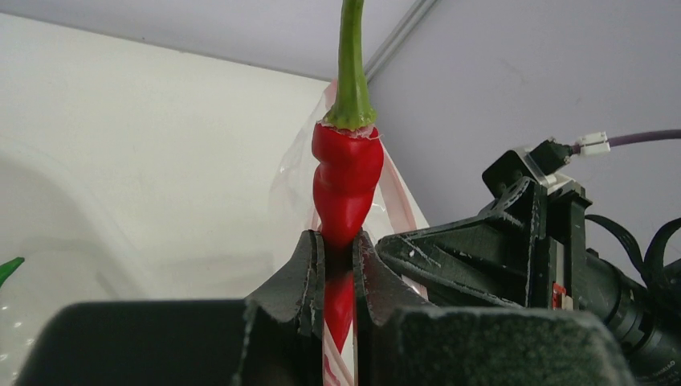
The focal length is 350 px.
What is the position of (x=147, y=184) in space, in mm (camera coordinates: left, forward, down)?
(241, 419, -20)

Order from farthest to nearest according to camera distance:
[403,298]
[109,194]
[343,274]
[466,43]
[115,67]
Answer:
1. [466,43]
2. [115,67]
3. [109,194]
4. [343,274]
5. [403,298]

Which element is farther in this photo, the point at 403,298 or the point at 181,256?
the point at 181,256

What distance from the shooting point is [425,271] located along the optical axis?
18.6cm

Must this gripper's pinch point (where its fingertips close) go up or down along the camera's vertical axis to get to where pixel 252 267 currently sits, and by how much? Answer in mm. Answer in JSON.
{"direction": "down", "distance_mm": 66}

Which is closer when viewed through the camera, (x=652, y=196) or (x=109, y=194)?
(x=109, y=194)

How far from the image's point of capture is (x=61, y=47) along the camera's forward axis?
0.453m

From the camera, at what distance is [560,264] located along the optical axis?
18.4 centimetres

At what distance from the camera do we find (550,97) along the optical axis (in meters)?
0.577

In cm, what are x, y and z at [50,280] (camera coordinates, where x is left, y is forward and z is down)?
(26.7, 30.9, 7.1)

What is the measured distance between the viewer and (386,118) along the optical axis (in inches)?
31.85

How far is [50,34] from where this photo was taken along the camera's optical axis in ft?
1.490

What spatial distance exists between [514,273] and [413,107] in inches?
24.42

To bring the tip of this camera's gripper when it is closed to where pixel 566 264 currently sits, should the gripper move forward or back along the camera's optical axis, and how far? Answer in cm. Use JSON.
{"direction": "forward", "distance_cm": 3.7}

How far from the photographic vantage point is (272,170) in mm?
549

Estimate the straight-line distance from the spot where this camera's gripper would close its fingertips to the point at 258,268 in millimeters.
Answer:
322

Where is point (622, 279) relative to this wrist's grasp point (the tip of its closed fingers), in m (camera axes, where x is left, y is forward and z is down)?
(-0.164, 0.053, 0.027)

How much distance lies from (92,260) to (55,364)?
0.275m

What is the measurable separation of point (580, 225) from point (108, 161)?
1.541ft

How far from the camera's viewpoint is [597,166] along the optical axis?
1.797 feet

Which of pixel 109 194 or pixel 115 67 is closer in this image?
pixel 109 194

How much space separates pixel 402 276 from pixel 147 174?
1.217ft

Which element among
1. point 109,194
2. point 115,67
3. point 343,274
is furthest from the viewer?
point 115,67

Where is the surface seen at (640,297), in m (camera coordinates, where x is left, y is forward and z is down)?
(-0.171, 0.199, 0.055)

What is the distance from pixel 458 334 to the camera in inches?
1.24

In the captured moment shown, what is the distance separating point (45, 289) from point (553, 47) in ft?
2.442

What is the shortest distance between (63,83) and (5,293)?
0.889 ft
